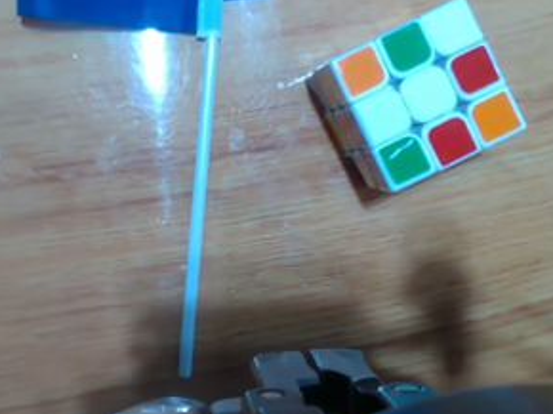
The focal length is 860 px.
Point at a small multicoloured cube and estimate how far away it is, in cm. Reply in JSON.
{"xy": [416, 98], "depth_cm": 32.0}
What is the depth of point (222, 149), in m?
0.38
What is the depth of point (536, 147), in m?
0.38
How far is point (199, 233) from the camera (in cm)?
37.7
